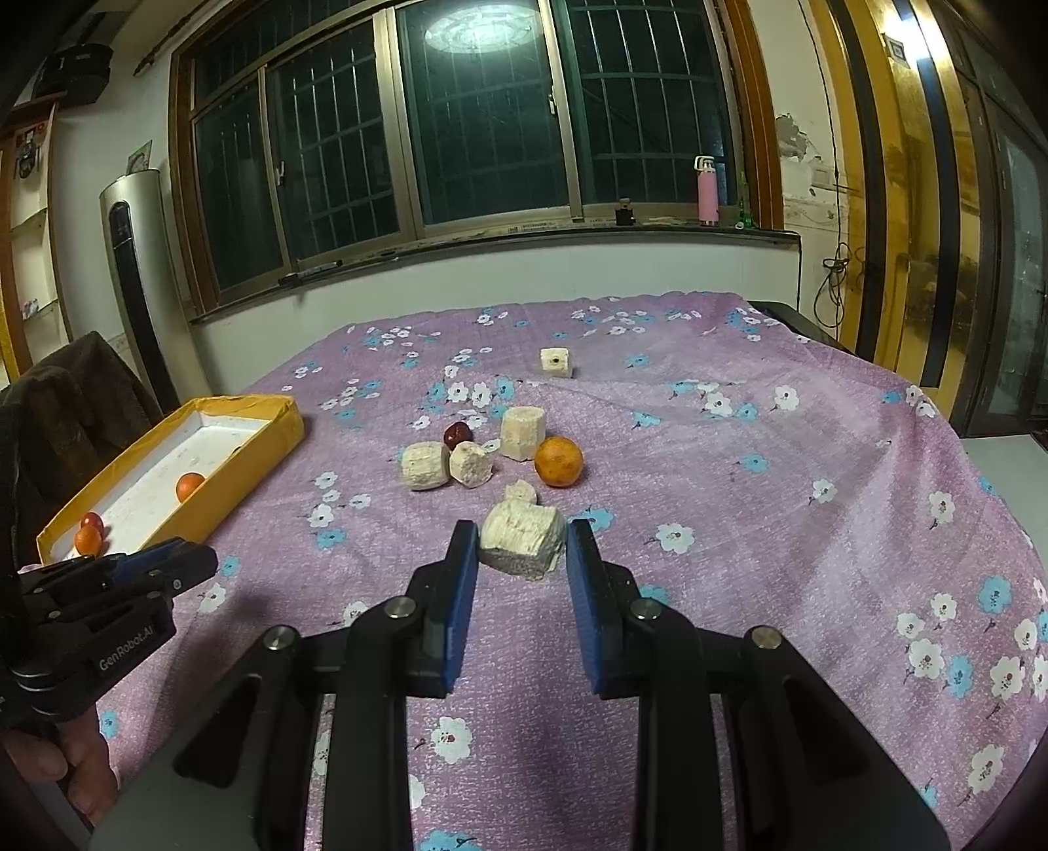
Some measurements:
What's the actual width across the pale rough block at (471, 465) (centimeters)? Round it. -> around 3 cm
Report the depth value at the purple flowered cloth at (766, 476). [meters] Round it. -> around 0.23 m
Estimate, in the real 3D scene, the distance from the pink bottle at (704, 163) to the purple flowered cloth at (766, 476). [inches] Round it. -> around 47 in
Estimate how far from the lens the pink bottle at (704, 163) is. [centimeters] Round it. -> around 95 cm
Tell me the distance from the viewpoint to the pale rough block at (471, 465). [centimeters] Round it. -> around 26 cm
